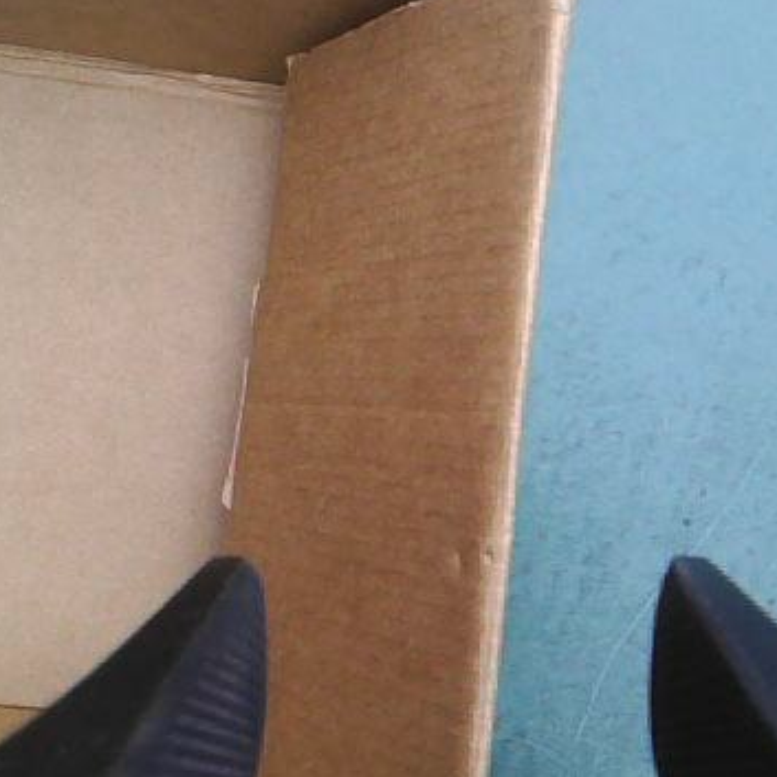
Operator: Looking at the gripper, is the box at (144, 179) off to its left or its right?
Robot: left
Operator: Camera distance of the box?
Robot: 12.0 in
